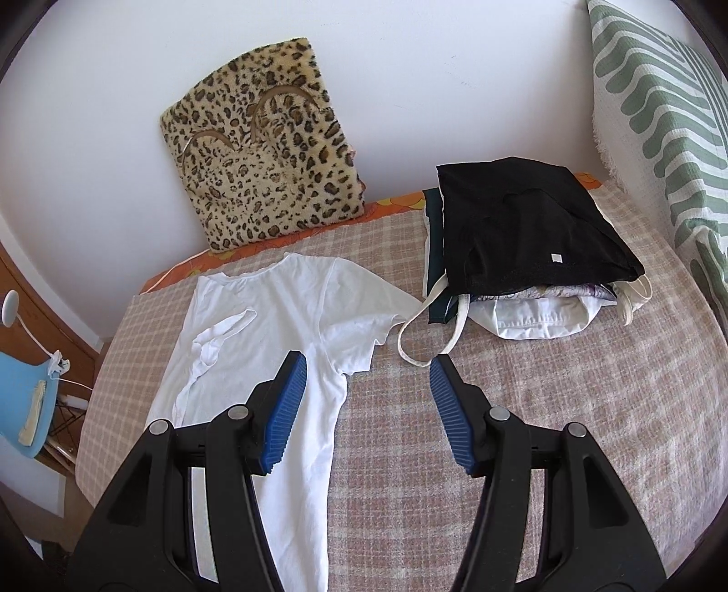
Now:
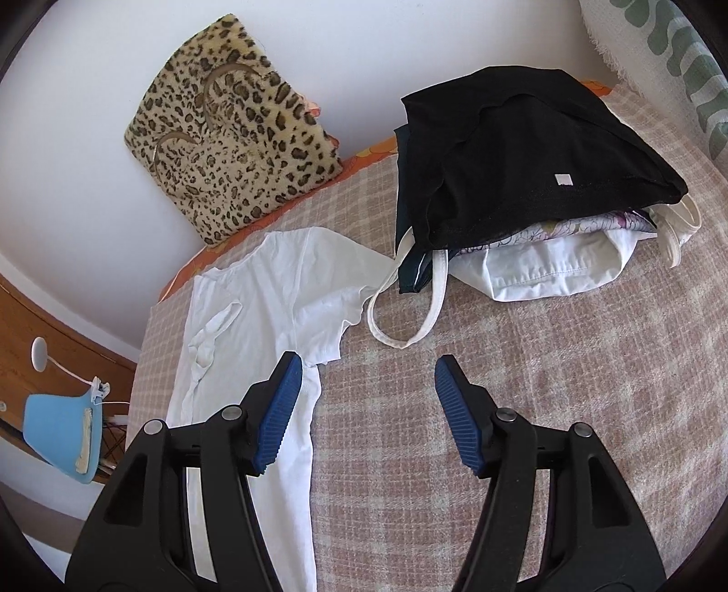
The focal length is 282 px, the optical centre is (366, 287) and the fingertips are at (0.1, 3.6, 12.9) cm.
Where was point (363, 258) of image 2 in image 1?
[389, 293]
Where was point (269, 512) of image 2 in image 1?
[282, 509]
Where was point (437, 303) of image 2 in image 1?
[457, 334]
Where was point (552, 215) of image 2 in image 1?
[547, 281]
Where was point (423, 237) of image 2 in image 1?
[461, 284]
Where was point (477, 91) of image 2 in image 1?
[502, 177]
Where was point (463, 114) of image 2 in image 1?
[491, 195]
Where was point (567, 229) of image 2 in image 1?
[553, 293]
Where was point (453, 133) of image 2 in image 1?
[482, 209]
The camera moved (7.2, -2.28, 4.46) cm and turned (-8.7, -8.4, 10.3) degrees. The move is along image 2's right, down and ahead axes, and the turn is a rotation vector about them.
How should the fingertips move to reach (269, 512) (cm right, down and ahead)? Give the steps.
In image 1: (282, 509)
Lens distortion: too large to triangulate
Depth: about 17.4 cm
Right of the camera: about -8.4 cm
Down from the camera: about 19.4 cm
Offset = (right, down, depth) - fingertips = (-8.4, 19.4, 17.4) - (0.1, 3.6, 12.9) = (-8.5, 15.8, 4.5) cm
Is that point where the fingertips would close? no
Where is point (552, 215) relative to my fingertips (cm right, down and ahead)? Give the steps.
In image 1: (547, 281)
Lens distortion: too large to triangulate
Depth: about 14.7 cm
Right of the camera: about 11.9 cm
Down from the camera: about -4.6 cm
Offset = (right, down, depth) - fingertips = (11.9, -4.6, 14.7) - (0.1, 3.6, 12.9) = (11.8, -8.2, 1.8) cm
Is that point where the fingertips would close? no
